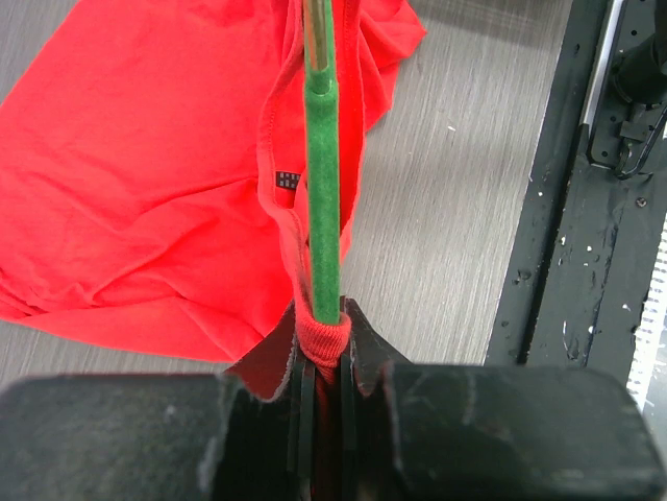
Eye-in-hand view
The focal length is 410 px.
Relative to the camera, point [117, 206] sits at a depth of 45.8 centimeters.
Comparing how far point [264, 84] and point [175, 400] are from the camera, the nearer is point [175, 400].
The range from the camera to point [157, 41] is 47.3 centimeters.
